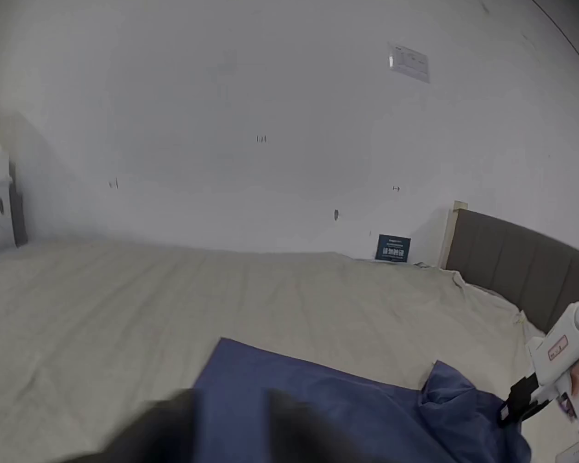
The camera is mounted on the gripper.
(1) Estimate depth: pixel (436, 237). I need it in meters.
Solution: 1.217 meters.
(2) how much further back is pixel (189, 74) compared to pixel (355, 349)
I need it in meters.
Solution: 0.477 meters.
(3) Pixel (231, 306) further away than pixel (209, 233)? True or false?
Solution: False.
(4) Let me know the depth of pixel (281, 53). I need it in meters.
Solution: 0.966 meters.
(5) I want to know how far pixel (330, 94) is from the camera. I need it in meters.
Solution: 1.029 meters.
